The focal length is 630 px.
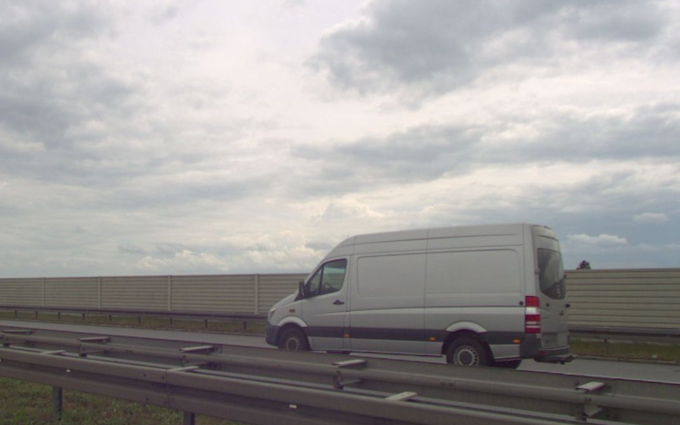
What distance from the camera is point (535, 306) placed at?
1065cm

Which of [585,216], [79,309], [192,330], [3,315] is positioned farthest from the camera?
[3,315]

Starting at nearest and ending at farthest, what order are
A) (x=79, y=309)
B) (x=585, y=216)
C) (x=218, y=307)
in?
(x=585, y=216) < (x=218, y=307) < (x=79, y=309)

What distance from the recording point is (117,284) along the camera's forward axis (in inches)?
1155

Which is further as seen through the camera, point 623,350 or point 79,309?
point 79,309

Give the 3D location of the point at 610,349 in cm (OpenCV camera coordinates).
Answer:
(387, 197, 1000)

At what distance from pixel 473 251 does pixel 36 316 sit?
26918 millimetres

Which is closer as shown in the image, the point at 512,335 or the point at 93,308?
the point at 512,335

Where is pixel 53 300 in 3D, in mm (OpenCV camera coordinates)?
(-15488, 4576, 32002)

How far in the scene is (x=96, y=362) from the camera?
11397 mm

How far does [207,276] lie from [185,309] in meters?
1.95

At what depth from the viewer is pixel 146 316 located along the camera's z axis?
25617mm

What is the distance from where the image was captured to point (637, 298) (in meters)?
10.00

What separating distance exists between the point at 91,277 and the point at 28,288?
581 centimetres

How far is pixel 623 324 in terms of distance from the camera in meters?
10.0

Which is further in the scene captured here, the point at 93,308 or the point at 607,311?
the point at 93,308

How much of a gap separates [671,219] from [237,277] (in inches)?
711

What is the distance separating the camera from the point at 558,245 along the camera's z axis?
10.7 meters

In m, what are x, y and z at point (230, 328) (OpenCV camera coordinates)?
(-4.27, 4.36, 24.06)

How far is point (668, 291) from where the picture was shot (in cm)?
984

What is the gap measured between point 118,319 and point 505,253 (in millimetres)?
21524

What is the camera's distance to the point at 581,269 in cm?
1046

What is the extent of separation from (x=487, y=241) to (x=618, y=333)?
7.82 ft
